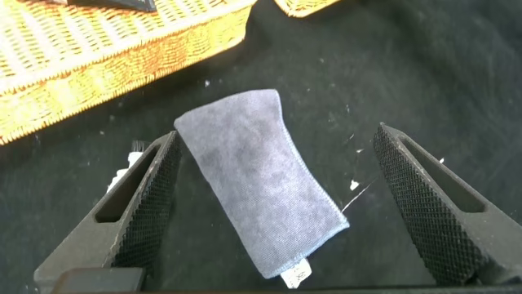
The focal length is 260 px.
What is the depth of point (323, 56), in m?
0.356
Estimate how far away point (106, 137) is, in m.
0.249
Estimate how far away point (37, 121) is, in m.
0.225
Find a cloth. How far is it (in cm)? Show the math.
Location: (285, 216)
Endpoints: (220, 100), (309, 253)
Size in the image = sqrt((309 - 220)^2 + (253 - 100)^2) = 177 px
True size: about 16.6 cm
Distance from the camera = focal length * true size / size in the image = 260 * 16.6 / 177 = 24.4 cm
